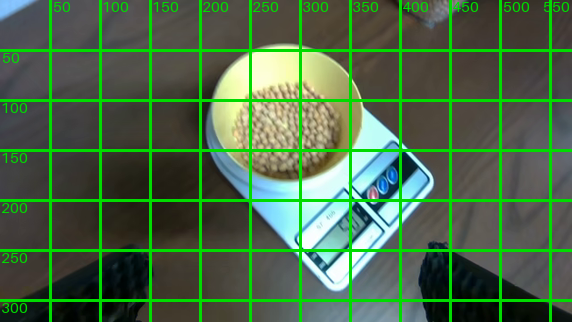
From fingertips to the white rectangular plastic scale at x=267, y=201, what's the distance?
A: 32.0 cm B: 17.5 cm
B

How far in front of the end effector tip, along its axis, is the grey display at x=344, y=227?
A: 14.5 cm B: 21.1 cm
A

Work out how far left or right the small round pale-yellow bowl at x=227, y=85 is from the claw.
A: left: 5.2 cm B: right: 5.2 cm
A

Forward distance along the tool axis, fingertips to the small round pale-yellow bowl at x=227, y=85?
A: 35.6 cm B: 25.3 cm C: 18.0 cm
C

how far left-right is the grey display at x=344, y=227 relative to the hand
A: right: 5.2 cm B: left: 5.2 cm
A

